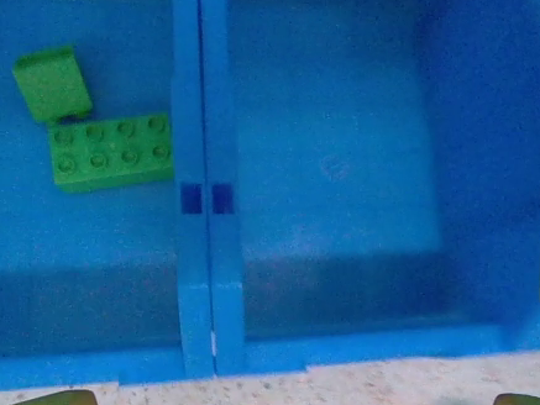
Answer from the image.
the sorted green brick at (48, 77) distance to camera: 248mm.
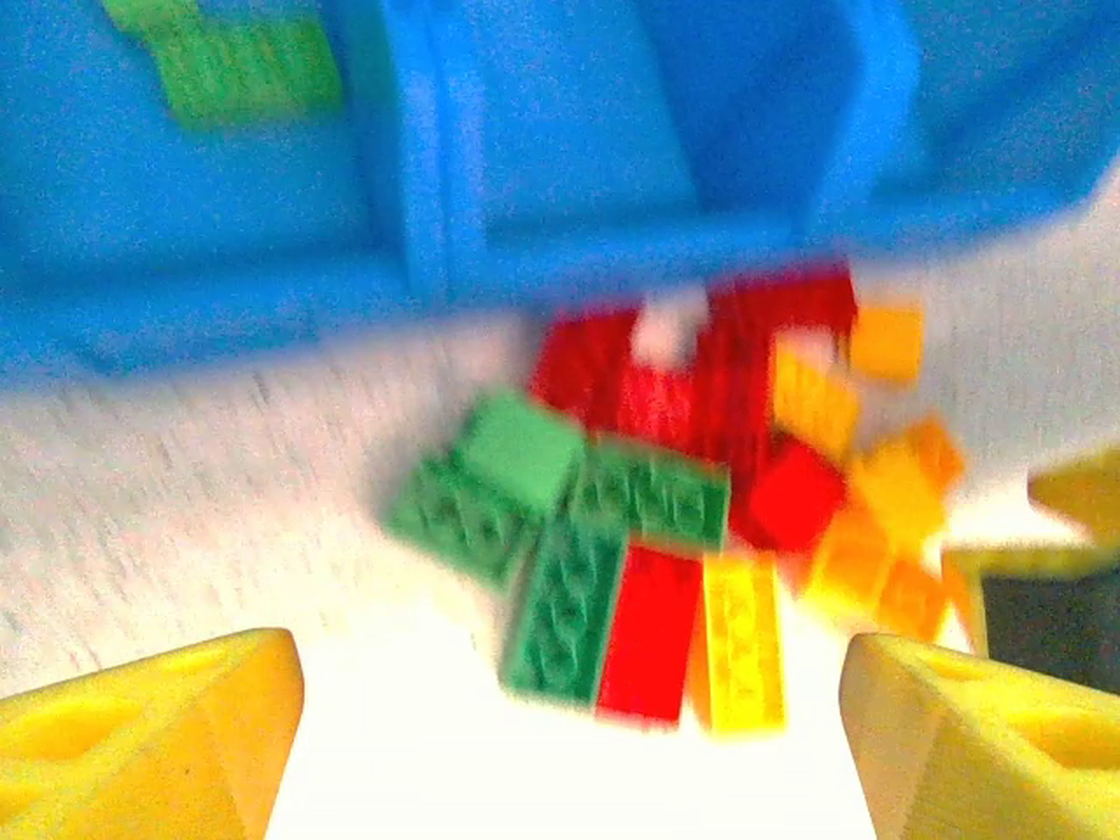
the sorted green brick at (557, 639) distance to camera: 242mm.
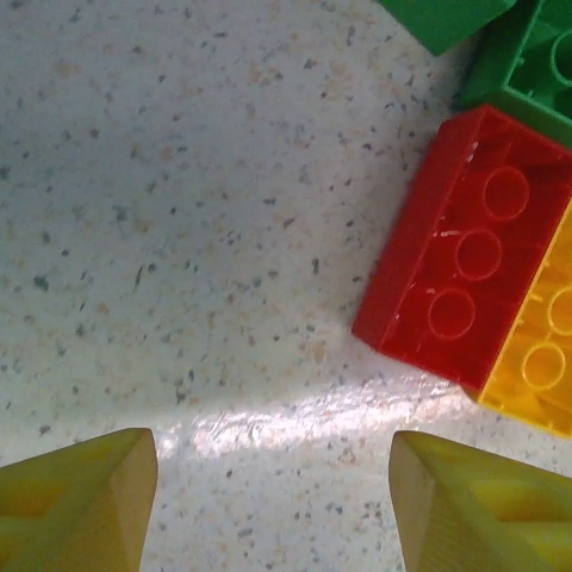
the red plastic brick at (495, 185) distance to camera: 114mm.
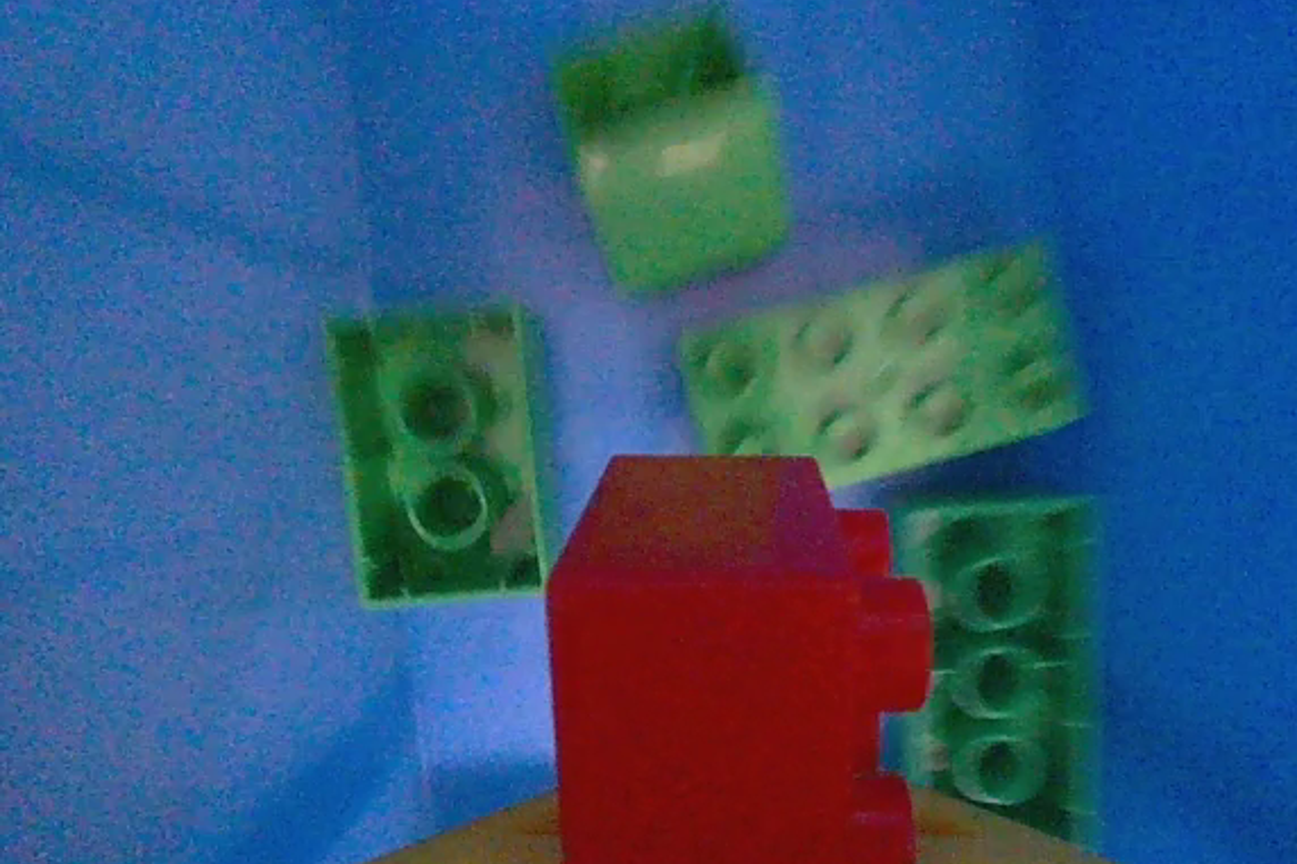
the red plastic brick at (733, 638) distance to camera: 55mm.
